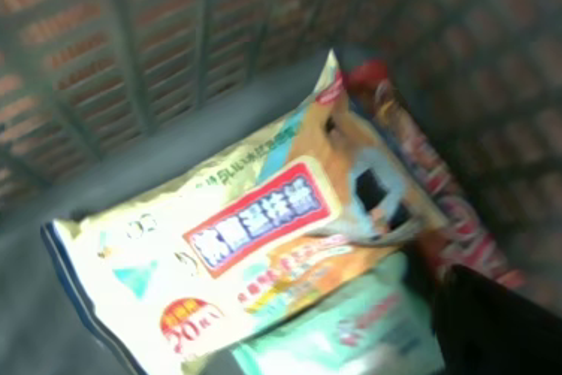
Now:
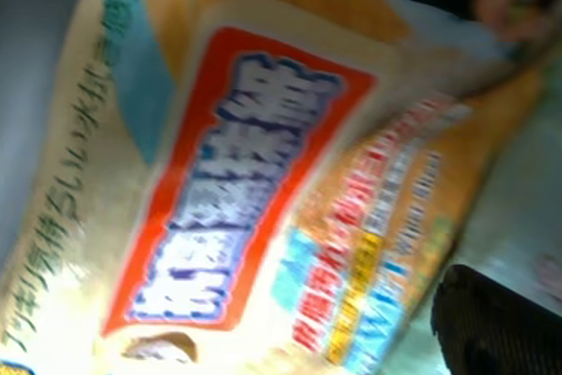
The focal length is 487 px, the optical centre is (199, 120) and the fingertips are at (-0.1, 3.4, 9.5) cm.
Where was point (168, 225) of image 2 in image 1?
[236, 212]
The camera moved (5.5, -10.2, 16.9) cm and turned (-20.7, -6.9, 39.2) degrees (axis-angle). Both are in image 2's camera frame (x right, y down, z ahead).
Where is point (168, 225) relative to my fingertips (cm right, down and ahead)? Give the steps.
In image 1: (236, 212)
Lens distortion: small
Without the rotation = (236, 212) rotated by (20.7, 6.9, -39.2) degrees = (285, -18)
Parallax in y = -18 − 225 = -243 px
Pixels from centre = -18 − 120 = -138 px
Depth = (focal length × move down − pixels from centre × move ahead) ÷ parallax = (487 × (-10.2) − (-138) × 16.9) ÷ (-243) = (-4967.4 − (-2332.2)) ÷ (-243) = -2635.2 ÷ (-243) = 10.8 cm
Right of the camera = (x − centre x) × depth ÷ focal length = (168 − 199) × 10.8 ÷ 487 = -0.7 cm
Down from the camera = (y − centre y) × depth ÷ focal length = (225 − 120) × 10.8 ÷ 487 = 2.3 cm
From the fingertips = (right, down, depth) − fingertips = (-0.7, 2.3, 10.8) − (-0.1, 3.4, 9.5) = (-0.6, -1.1, 1.3) cm
Between the fingers? no
